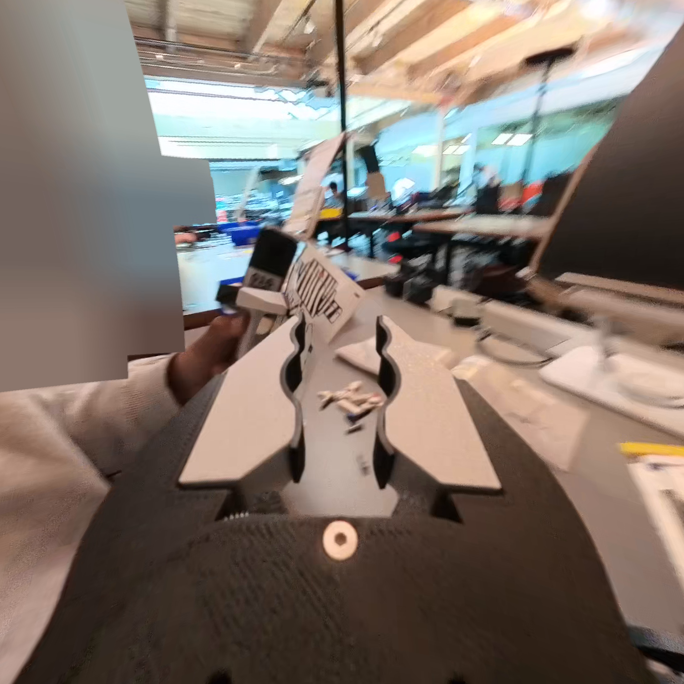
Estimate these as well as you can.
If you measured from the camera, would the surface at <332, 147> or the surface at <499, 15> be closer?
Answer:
Looks like the surface at <332, 147>.
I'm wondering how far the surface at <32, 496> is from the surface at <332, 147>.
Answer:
roughly 143.5 cm
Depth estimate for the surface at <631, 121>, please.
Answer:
Roughly 36.8 cm from the viewpoint.
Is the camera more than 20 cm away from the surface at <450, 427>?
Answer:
No
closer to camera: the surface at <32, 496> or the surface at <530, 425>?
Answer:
Going with the surface at <32, 496>.
